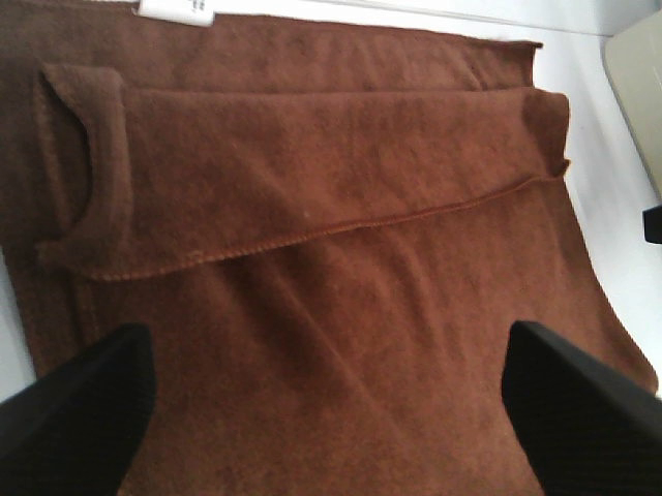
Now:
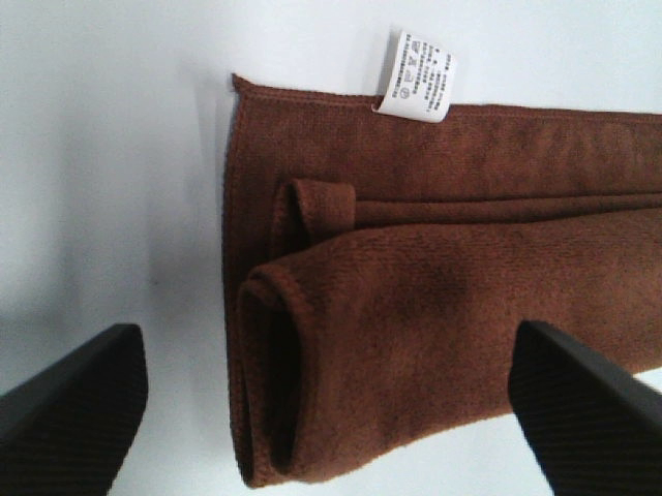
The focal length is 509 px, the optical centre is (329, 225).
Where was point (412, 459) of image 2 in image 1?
out of view
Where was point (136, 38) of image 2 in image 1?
out of view
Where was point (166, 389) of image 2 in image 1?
out of view
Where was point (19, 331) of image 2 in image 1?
out of view
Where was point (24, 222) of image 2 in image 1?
out of view
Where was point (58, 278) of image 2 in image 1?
out of view
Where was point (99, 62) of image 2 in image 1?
out of view
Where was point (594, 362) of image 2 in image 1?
on the gripper
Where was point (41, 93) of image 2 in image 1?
out of view
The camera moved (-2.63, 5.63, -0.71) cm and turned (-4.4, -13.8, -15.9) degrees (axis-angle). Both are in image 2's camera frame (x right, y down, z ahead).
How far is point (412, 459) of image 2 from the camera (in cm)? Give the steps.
Same point in image 1: out of view, so can't triangulate
Depth by eye: about 19.6 cm
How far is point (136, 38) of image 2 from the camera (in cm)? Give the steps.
Same point in image 1: out of view, so can't triangulate
Depth by eye: about 15.5 cm
